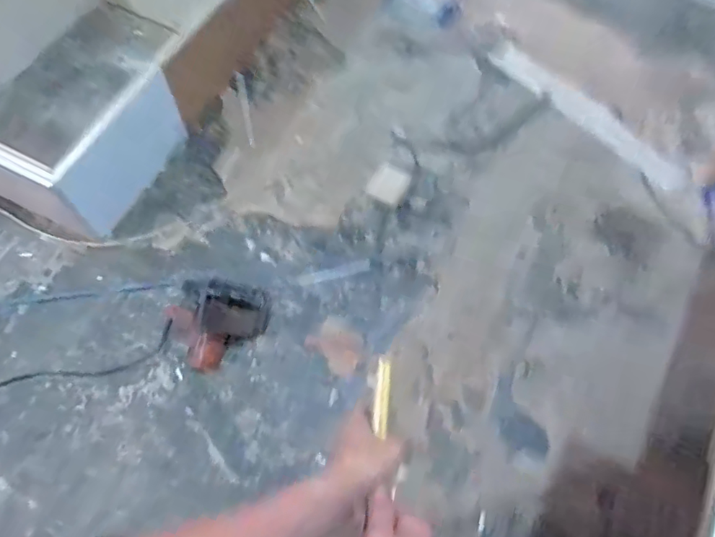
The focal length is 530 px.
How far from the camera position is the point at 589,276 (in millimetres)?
1592

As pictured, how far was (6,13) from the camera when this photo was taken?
5.946 ft

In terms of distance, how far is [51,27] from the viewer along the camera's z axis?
191.1cm

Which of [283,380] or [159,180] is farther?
[159,180]

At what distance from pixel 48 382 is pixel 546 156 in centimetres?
168.2

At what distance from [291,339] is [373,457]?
99.9 cm

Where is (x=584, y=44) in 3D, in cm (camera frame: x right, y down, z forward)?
(88.9, -88.0, 207.2)

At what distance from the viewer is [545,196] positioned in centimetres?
167.3

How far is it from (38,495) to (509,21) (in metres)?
2.321

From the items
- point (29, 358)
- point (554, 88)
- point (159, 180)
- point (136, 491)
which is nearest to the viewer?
point (136, 491)

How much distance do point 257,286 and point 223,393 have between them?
32.1 cm

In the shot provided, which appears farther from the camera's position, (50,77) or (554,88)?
(554,88)

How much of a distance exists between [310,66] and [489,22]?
2.623 feet

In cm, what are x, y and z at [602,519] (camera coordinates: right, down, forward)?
(58.7, 60.0, 126.5)

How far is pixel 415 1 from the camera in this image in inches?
89.02

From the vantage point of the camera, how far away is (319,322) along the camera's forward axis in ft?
5.007

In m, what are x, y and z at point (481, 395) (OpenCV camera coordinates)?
(0.333, 0.340, 1.416)

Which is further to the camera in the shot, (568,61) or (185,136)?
(568,61)

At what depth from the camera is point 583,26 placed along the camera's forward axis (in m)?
2.064

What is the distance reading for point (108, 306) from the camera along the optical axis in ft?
5.079

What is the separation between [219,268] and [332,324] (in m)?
0.382

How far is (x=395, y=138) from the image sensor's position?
179.2 centimetres

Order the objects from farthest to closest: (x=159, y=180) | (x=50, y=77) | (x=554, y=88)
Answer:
(x=554, y=88) > (x=50, y=77) > (x=159, y=180)
